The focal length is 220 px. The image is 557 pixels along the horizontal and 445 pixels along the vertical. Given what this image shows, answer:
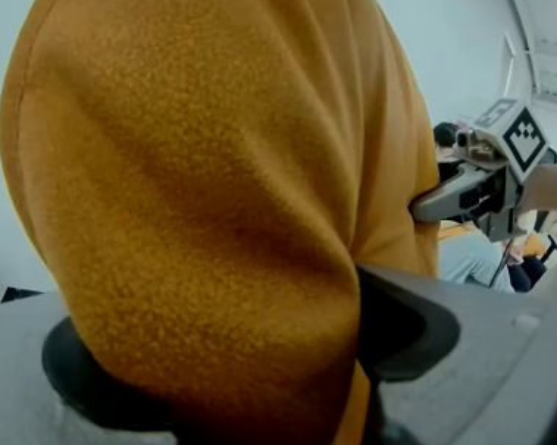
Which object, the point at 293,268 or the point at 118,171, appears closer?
the point at 118,171

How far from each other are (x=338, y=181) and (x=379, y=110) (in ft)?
0.168

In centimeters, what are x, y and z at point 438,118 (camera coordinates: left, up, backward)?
(-119.3, 68.5, -131.7)

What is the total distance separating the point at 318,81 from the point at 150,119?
0.167 ft

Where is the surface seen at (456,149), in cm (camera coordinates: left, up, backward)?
(-25.0, 8.6, -25.5)

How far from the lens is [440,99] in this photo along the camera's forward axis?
1.211 m

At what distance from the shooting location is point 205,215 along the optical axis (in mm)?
53

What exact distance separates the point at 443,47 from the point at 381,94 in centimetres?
169.4

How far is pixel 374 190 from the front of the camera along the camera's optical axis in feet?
0.323

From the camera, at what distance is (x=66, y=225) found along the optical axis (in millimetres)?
40

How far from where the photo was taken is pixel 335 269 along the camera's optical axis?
2.70 inches

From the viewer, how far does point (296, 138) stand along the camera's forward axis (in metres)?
0.059

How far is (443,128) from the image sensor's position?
89.5 centimetres

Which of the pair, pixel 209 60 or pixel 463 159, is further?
pixel 463 159

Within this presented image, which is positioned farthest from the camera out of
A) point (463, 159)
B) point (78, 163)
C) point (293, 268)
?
point (463, 159)

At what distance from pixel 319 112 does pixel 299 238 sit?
0.120 feet

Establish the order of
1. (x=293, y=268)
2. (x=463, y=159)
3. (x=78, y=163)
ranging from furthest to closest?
1. (x=463, y=159)
2. (x=293, y=268)
3. (x=78, y=163)

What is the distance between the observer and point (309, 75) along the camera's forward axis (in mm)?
58

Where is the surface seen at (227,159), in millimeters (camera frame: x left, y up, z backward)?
(12, 15, -49)

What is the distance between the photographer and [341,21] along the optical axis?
2.38 inches

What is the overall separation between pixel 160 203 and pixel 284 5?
71mm

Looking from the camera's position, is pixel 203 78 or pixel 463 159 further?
pixel 463 159

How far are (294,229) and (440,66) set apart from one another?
174.3cm
